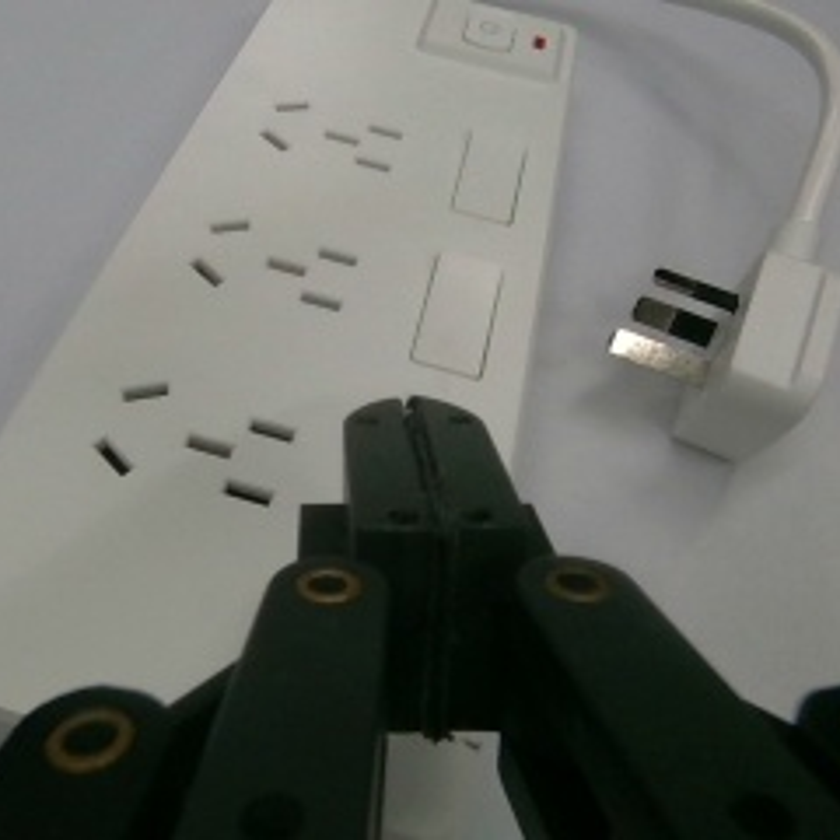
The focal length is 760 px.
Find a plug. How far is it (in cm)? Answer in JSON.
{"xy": [743, 344], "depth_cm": 14.2}
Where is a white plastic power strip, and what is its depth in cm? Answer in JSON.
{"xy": [316, 288], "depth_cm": 15.0}
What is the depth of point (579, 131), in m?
0.228
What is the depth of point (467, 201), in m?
0.168
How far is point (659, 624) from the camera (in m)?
0.066
